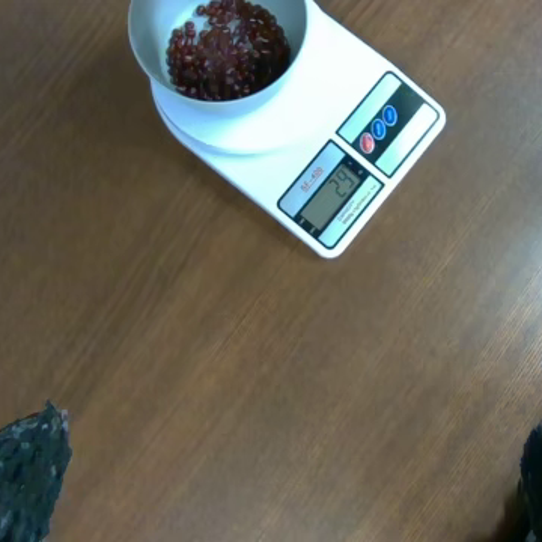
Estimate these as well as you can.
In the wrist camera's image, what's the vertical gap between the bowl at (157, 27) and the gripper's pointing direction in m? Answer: Up 0.076 m
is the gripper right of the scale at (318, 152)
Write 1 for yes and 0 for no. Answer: 0
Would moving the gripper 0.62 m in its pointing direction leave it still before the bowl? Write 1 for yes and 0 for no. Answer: 0
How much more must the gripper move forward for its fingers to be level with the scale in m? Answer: Approximately 0.308 m
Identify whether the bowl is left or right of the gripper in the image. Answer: Left
